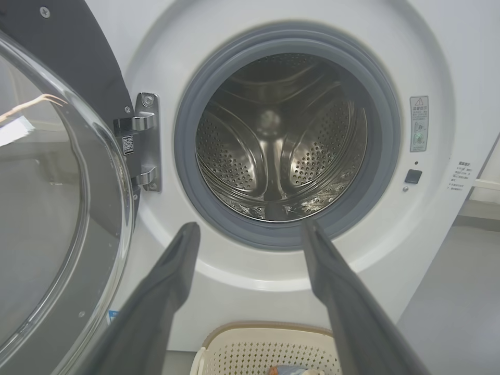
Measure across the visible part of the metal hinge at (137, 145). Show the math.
Real span ≈ 10.9 cm
Endpoints: (135, 103), (139, 185)
Apparent span = √((139 - 135)² + (185 - 103)²) = 82 px
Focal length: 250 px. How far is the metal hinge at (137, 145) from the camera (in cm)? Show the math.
Distance = focal length × real span / apparent span = 250 × 10.9 / 82 = 33.2 cm
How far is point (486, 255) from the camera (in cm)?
110.8
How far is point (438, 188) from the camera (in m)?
0.391
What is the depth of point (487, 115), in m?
0.343
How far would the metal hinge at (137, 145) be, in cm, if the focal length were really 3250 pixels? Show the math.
Distance = focal length × real span / apparent span = 3250 × 10.9 / 82 = 432.0 cm
